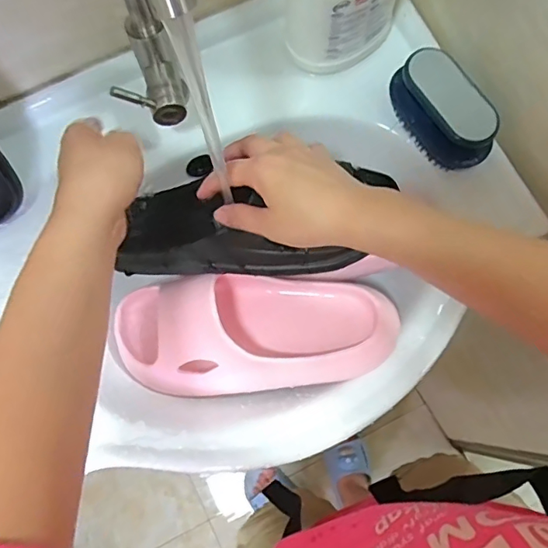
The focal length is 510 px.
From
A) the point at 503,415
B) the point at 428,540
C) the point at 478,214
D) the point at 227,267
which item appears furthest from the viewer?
the point at 503,415

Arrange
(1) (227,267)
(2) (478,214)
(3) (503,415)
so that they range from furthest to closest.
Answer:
(3) (503,415) → (2) (478,214) → (1) (227,267)

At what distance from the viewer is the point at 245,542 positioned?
609 millimetres

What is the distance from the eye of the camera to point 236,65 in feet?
1.641

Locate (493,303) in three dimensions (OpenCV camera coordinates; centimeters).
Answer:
(12.6, 1.7, 29.1)

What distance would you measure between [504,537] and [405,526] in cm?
8.0

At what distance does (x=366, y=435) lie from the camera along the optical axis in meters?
1.165

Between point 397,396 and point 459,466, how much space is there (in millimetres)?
273

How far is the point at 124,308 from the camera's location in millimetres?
475

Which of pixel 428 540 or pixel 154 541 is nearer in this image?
pixel 428 540

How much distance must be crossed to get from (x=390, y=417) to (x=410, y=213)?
94.6 cm

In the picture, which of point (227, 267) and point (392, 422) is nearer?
point (227, 267)

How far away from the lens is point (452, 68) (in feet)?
1.437

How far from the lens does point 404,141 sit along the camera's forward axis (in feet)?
1.583

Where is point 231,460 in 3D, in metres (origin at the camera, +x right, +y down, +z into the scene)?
(-0.035, 0.153, 0.416)

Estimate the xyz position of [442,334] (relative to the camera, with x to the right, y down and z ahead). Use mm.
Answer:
(143, 52, 433)

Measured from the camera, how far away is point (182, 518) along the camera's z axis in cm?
115.9

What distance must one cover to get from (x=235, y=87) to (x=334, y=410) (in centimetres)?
32.3

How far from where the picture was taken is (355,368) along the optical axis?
430 mm

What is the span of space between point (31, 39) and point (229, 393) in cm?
34.7

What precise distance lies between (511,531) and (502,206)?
0.297 meters

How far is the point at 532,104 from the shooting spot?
430 mm
